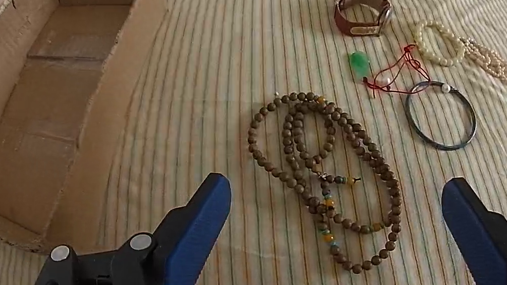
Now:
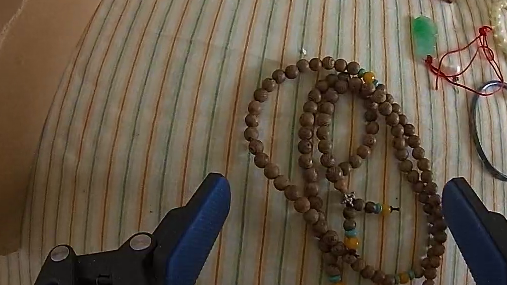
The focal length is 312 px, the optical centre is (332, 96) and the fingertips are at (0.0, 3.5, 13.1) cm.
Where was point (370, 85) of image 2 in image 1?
[323, 104]
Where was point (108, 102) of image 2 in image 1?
[156, 148]
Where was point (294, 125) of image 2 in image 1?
[279, 138]
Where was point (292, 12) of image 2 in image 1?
[265, 70]
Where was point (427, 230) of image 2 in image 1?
[388, 193]
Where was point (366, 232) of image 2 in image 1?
[341, 197]
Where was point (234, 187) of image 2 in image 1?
[248, 182]
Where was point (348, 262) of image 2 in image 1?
[331, 217]
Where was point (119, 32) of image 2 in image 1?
[153, 103]
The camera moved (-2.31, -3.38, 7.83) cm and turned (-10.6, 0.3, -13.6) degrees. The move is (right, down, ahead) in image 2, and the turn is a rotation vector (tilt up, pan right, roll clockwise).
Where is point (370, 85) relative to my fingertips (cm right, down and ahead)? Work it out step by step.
In image 1: (323, 104)
Lens distortion: small
Corrected for the turn = (323, 104) rotated by (10.6, -0.3, 13.6) degrees = (326, 44)
Shift in x = 326 - 370 = -44 px
Pixels from centre = 326 - 332 = -6 px
Depth = (focal length · move right - pixels from centre · move ahead) / shift = (312 · (-2.31) - (-6) · 7.83) / (-44) = (-720.72 - (-46.98)) / (-44) = -673.74 / (-44) = 15.3 cm
Right of the camera = (x - centre x) · depth / focal length = (370 - 332) · 15.3 / 312 = 1.9 cm
Down from the camera = (y - centre y) · depth / focal length = (85 - 96) · 15.3 / 312 = -0.5 cm
Offset = (right, down, depth) - fingertips = (1.9, -0.5, 15.3) - (0.0, 3.5, 13.1) = (1.9, -4.0, 2.2) cm
Would the fingertips close on that exact spot? no
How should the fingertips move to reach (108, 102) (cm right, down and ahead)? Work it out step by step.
In image 1: (156, 148)
Lens distortion: noticeable, but triangulation still works here
Corrected for the turn = (156, 148) rotated by (10.6, -0.3, 13.6) degrees = (154, 47)
Shift in y = 47 - 102 = -55 px
Pixels from centre = 47 - 96 = -49 px
Depth = (focal length · move down - pixels from centre · move ahead) / shift = (312 · (-3.38) - (-49) · 7.83) / (-55) = (-1054.56 - (-383.67)) / (-55) = -670.89 / (-55) = 12.2 cm
Right of the camera ≈ -10.9 cm
Down from the camera ≈ 0.3 cm
Offset = (right, down, depth) - fingertips = (-10.9, 0.3, 12.2) - (0.0, 3.5, 13.1) = (-10.9, -3.2, -0.9) cm
Would the fingertips close on that exact spot? no
